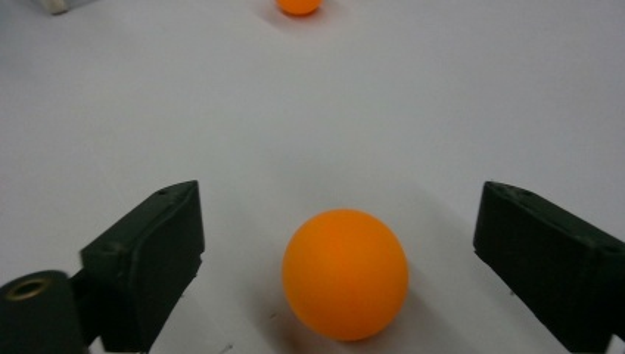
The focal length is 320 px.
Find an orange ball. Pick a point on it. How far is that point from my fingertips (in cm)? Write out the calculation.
Where the fingertips would meet: at (337, 195), depth ≈ 11.2 cm
Orange ball: at (344, 261), depth ≈ 8.8 cm
Forward = object depth - fingertip depth = 8.8 - 11.2 = -2.4 cm
Right of the fingertips ≈ 0.0 cm
Down from the fingertips ≈ 1.7 cm
Distance = sqrt(forward^2 + right^2 + down^2) = sqrt((-2.4)^2 + 0.0^2 + 1.7^2) = 2.9 cm
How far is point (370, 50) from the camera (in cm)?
20.7
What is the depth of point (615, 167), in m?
0.16
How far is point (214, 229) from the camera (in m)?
0.13
